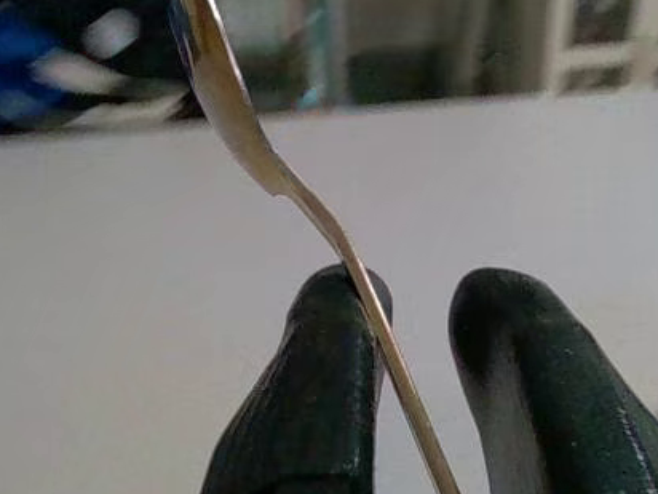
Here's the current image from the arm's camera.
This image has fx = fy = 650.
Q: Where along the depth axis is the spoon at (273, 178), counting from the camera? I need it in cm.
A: 10.7
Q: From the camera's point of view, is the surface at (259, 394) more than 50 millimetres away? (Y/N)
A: Y
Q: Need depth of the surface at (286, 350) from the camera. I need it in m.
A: 0.079
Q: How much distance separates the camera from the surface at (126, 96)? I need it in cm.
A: 78.6
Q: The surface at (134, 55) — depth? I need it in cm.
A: 87.9
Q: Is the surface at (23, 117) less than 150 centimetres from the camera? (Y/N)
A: Y
